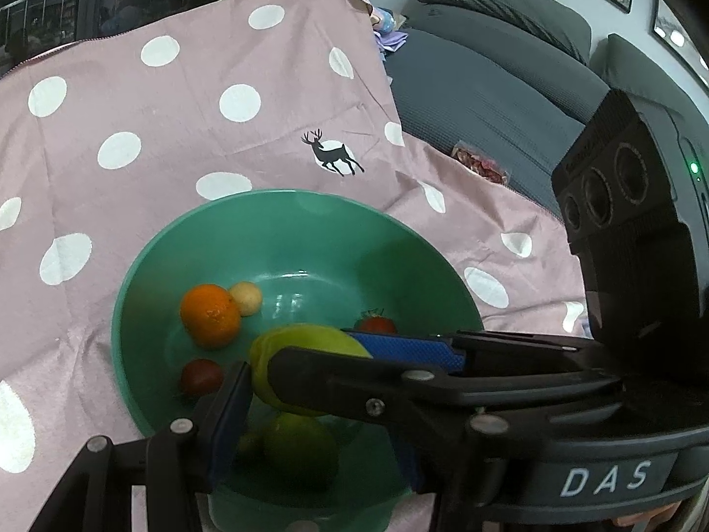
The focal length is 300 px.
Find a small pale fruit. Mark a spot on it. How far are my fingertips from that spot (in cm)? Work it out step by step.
Where the fingertips would meet: at (317, 371), depth ≈ 13.1 cm
Small pale fruit: at (245, 292), depth ≈ 21.4 cm
Forward = object depth − fingertip depth = 21.4 − 13.1 = 8.3 cm
Right of the fingertips ≈ -5.3 cm
Down from the fingertips ≈ -3.5 cm
Straight-line distance = √(forward² + right² + down²) = √(8.3² + (-5.3)² + (-3.5)²) = 10.5 cm
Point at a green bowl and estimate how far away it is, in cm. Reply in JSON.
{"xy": [326, 259], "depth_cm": 24.6}
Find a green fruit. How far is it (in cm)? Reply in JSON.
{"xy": [299, 447], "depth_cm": 14.0}
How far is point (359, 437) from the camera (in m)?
0.171
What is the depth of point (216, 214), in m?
0.191
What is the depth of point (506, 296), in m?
0.331
